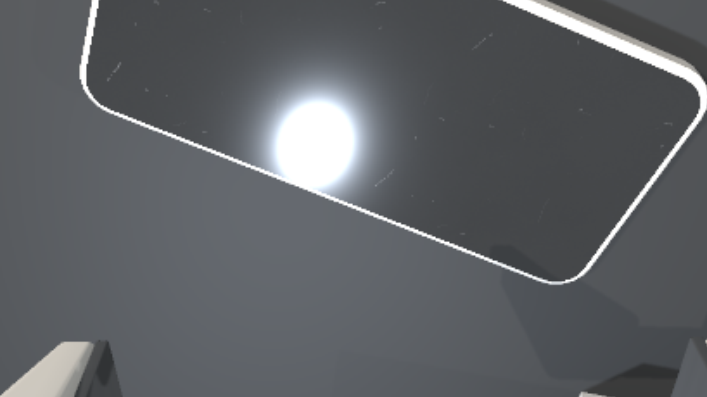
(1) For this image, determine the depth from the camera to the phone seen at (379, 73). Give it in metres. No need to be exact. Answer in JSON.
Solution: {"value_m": 0.18}
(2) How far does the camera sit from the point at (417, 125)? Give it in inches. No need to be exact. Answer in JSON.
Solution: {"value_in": 7}
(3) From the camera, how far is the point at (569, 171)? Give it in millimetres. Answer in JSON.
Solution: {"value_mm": 185}
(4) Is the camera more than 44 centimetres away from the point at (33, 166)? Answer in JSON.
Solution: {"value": false}
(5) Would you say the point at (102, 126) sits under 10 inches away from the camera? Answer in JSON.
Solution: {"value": true}
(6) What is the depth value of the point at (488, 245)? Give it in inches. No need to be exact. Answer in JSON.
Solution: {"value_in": 8}
